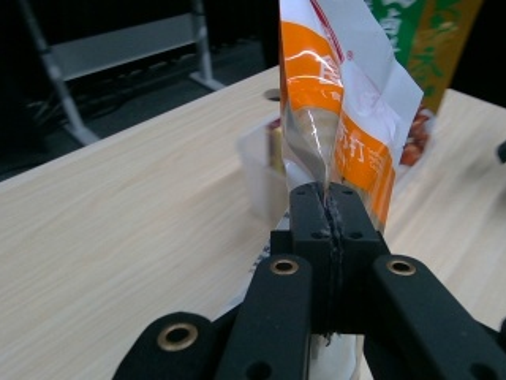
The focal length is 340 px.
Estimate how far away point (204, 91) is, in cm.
204.0
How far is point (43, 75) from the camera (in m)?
1.608
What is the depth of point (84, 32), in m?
1.504
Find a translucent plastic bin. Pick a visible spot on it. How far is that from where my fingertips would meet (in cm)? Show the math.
Where the fingertips would meet: pixel (320, 213), depth ~ 11.4 cm
Translucent plastic bin: pixel (266, 181), depth ~ 32.2 cm
Forward = object depth - fingertip depth = 32.2 - 11.4 = 20.8 cm
Right of the fingertips ~ -3.3 cm
Down from the fingertips ~ -1.6 cm
Straight-line distance = sqrt(forward**2 + right**2 + down**2) = sqrt(20.8**2 + (-3.3)**2 + (-1.6)**2) = 21.1 cm
